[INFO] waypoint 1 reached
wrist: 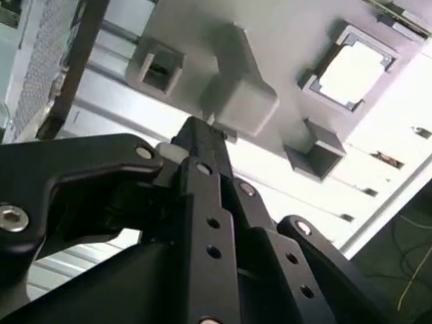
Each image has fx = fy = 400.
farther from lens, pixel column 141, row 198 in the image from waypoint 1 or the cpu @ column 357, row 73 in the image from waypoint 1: the cpu @ column 357, row 73 in the image from waypoint 1
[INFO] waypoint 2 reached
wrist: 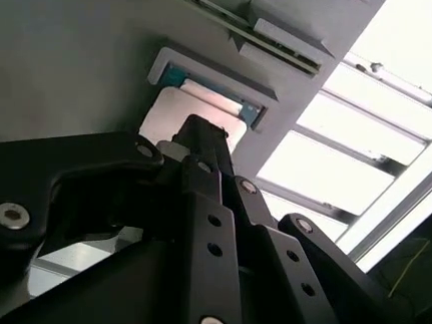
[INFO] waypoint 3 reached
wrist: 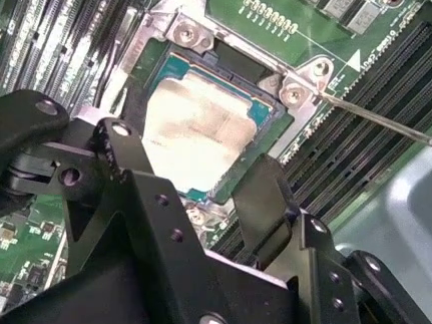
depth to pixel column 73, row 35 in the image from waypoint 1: 31.1 centimetres
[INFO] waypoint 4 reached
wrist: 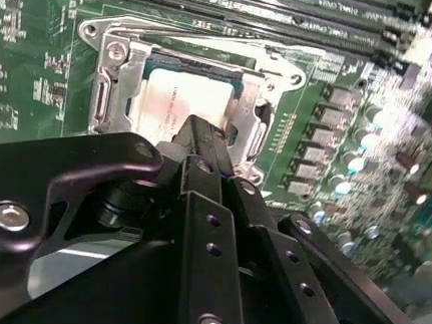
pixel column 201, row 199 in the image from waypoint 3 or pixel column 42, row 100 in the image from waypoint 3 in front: pixel column 42, row 100 in the image from waypoint 3
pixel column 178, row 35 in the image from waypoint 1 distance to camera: 33.8 centimetres
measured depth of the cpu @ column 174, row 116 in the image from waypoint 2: 17.5 centimetres
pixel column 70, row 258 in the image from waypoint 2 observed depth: 24.8 centimetres
